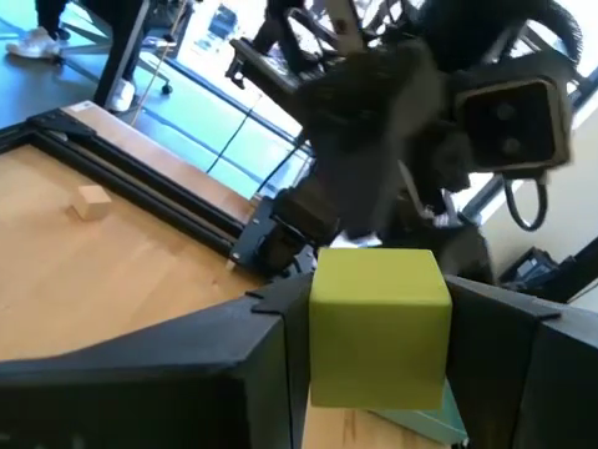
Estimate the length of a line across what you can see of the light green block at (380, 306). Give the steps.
Actual span: about 4.0 cm
Edges: (380, 248), (380, 409)
Apparent span = 409 - 248 = 161 px
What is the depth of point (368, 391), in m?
0.10
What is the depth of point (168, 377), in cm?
3.7
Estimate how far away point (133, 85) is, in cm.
200.7
